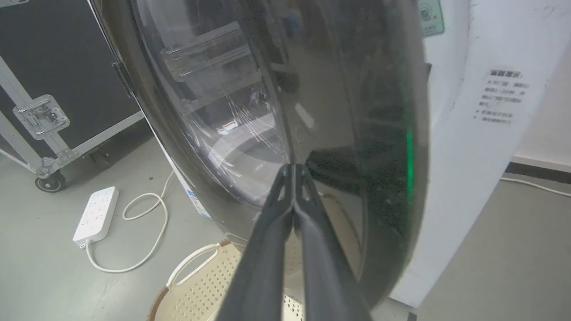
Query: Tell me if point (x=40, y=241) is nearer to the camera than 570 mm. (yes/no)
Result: no
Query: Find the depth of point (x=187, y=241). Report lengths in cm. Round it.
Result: 68
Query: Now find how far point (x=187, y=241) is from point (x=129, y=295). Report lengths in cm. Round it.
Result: 18
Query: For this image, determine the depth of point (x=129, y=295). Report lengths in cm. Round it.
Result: 57
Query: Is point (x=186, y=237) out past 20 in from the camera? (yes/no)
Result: yes
